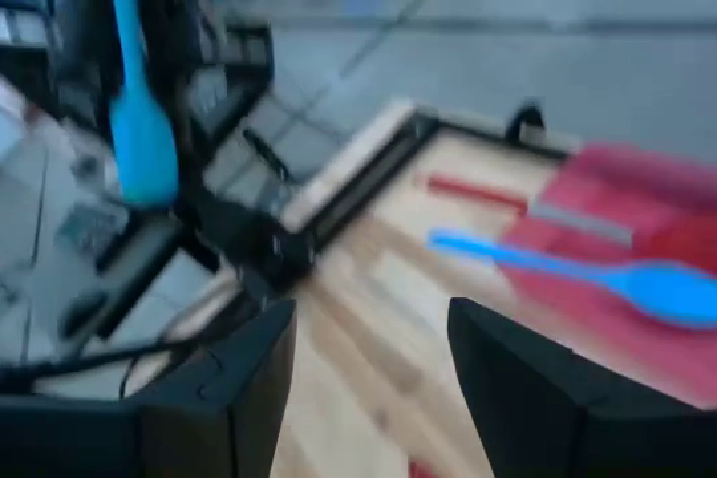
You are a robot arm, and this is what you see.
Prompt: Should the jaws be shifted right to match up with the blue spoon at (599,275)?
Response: Yes

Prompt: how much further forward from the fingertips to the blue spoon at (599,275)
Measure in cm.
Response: Around 28.8 cm forward.

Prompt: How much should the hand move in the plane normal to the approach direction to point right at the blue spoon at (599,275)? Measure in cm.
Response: The gripper should go 25.2 cm right and 12.5 cm down.

